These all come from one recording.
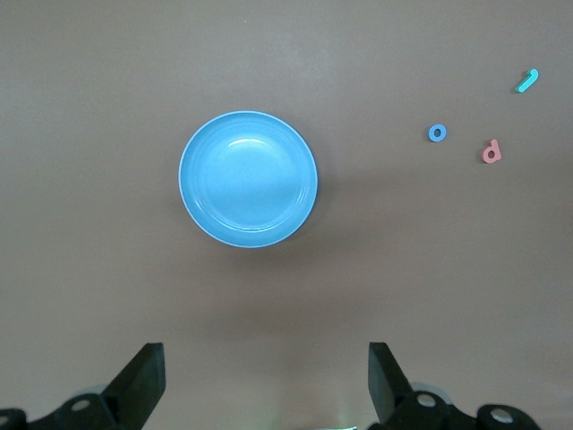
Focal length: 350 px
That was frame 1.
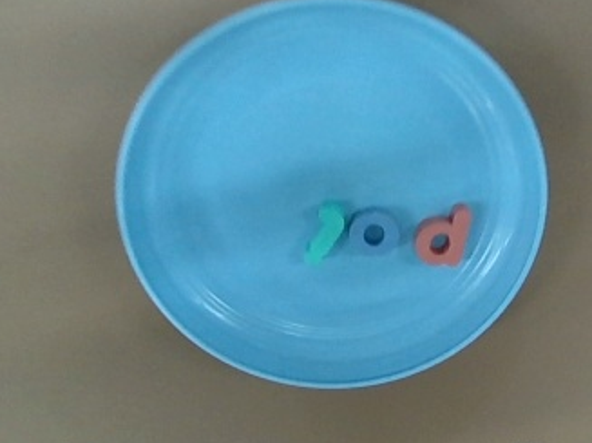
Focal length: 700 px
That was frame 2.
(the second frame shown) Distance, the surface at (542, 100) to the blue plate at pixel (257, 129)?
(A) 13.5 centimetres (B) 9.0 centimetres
A

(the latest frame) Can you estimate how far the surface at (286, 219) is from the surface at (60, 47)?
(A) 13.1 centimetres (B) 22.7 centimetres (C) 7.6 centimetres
A

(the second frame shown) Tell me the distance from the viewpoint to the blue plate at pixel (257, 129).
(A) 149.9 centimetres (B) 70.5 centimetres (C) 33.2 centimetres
C

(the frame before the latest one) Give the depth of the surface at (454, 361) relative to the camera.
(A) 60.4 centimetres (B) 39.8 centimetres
A

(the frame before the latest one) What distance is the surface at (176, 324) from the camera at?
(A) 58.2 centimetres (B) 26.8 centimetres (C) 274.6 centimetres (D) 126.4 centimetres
A

